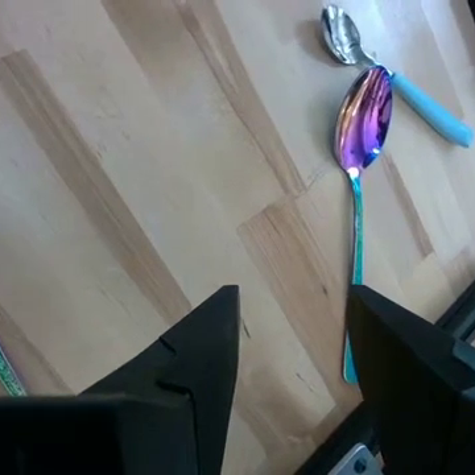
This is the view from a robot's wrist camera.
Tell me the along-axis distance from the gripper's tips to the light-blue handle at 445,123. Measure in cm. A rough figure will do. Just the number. 23
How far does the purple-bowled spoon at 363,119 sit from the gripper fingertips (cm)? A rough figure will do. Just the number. 20
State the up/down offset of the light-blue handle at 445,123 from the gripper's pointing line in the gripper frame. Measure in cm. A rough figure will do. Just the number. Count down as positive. -2
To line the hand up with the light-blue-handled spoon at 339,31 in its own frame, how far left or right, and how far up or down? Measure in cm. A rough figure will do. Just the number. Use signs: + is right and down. 4, -8
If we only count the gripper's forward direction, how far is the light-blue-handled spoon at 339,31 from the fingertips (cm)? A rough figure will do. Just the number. 21
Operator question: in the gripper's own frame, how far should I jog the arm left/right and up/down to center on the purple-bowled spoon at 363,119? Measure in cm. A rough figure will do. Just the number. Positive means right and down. 5, -3
